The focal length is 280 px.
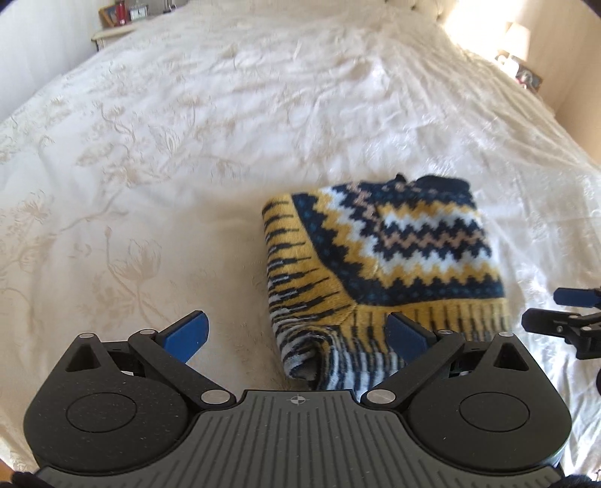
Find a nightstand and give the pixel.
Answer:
(112, 32)

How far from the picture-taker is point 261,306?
0.725 ft

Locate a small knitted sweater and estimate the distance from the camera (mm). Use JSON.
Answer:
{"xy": [382, 255], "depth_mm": 198}

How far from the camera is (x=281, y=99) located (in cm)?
37.8

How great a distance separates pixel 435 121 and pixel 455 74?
1.498 feet

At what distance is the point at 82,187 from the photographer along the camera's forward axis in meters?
0.241

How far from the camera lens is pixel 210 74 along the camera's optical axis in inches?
16.07

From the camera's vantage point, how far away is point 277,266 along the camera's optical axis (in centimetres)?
19.0

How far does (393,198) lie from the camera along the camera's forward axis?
0.763ft

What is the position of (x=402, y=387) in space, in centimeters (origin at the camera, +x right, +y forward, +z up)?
(2.8, 6.4, -3.6)

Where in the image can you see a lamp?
[517, 36]

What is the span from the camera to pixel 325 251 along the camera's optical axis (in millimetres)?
197

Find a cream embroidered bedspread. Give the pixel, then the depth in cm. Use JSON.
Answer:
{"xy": [187, 149], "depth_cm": 29.7}

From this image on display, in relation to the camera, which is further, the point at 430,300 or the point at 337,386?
the point at 430,300

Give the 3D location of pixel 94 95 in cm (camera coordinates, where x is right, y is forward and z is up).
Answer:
(-36.1, 34.1, 27.7)

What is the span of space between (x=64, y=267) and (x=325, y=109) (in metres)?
0.391

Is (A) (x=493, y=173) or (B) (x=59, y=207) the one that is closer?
(B) (x=59, y=207)

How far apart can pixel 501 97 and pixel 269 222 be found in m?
0.956

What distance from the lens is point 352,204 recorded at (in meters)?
0.222

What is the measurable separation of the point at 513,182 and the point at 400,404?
49.1 centimetres

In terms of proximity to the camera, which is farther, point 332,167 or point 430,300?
point 332,167
